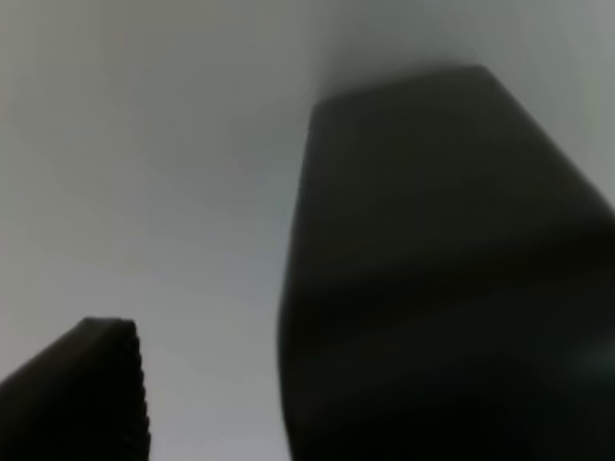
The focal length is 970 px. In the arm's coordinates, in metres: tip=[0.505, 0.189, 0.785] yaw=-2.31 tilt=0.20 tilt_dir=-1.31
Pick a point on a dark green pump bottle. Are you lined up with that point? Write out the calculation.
Dark green pump bottle: at (470, 234)
Spot straight below the gripper: (414, 205)
Offset right in the picture ≈ -0.002 m
Offset up in the picture ≈ 0.025 m, after correcting for the viewing angle (in raw pixels, the point is below the landing spot)
Picture right, in the arm's axes = (cos(yaw), sin(yaw)) = (cos(-2.31), sin(-2.31)) = (-0.674, -0.739)
Picture up, in the arm's axes = (-sin(yaw), cos(yaw)) = (0.739, -0.674)
Move = offset right · picture right + offset up · picture up = -0.002 · (-0.674, -0.739) + 0.025 · (0.739, -0.674) = (0.020, -0.015) m
Goal = tip + move = (0.505, 0.189) + (0.020, -0.015) = (0.525, 0.174) m
Distance to move = √(0.020² + (-0.015)²) = 0.025 m
Lined up (within 0.02 m)? 0.025 ≥ 0.02, so no
